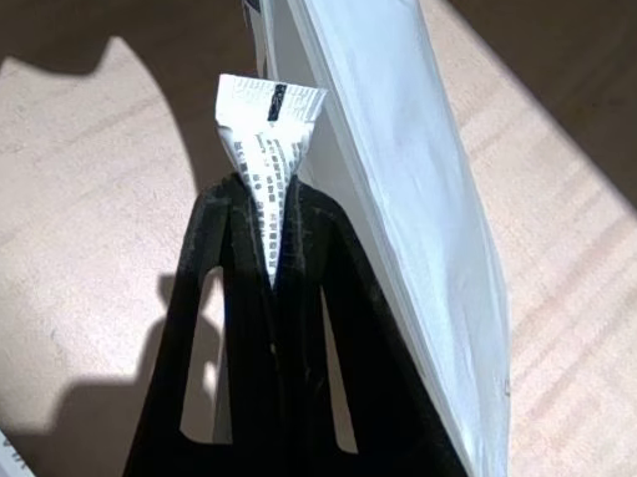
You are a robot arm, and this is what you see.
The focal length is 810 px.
Question: Distance, the point at (x=440, y=15) to the small white sachet seen at (x=269, y=112)? Answer in cm. Reply in plain English.
Answer: From the point at (x=440, y=15) to the small white sachet seen at (x=269, y=112) it is 19.9 cm.

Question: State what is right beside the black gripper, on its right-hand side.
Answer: A white, plastic-looking bag or packet is right next to the gripper.

Question: Find the distance between the small white sachet seen at (x=269, y=112) and the camera. Answer in cm. Reply in plain English.
Answer: Relative to the camera, the small white sachet seen at (x=269, y=112) sits at a depth of 11.4 cm.

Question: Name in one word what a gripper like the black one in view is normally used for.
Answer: Grasping

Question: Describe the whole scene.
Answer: A black gripper is pinching a small white packet with dark printing on it. A larger white, plastic-looking bag stands beside it, over a light wood-look surface. Strong light casts dark shadows on the left, and the area beyond the surface is dark brown.

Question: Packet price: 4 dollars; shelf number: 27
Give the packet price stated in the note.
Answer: 4 dollars

